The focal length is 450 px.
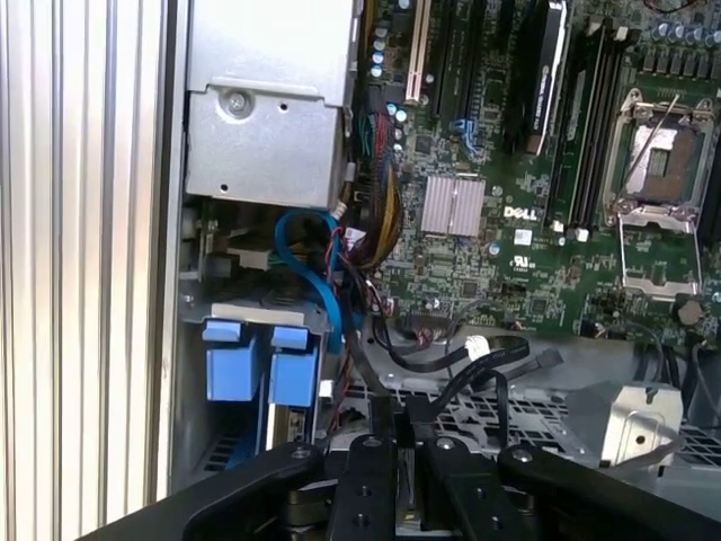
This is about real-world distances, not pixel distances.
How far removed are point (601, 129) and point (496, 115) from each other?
0.076 metres

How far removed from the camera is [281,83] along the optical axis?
18.5 centimetres

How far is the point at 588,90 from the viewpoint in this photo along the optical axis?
310mm

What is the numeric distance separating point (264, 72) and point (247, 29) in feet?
0.058

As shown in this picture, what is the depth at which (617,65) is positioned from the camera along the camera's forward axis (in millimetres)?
317

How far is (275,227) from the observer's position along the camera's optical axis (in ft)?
0.899

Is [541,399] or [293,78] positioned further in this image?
[541,399]

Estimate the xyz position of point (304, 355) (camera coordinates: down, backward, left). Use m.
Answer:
(0.039, -0.217, 0.028)

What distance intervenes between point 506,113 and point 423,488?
29.0 cm

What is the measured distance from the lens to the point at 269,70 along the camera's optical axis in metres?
0.184

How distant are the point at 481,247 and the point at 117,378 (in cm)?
25.9

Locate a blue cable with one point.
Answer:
[321,289]

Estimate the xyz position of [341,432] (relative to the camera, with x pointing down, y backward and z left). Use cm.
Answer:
(10.4, -29.6, 1.3)

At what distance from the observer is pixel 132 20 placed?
0.176 metres

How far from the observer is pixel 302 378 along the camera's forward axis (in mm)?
218

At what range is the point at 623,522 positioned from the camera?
0.273 feet

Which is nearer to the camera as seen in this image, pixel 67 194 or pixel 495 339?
pixel 67 194

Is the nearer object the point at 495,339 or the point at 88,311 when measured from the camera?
the point at 88,311
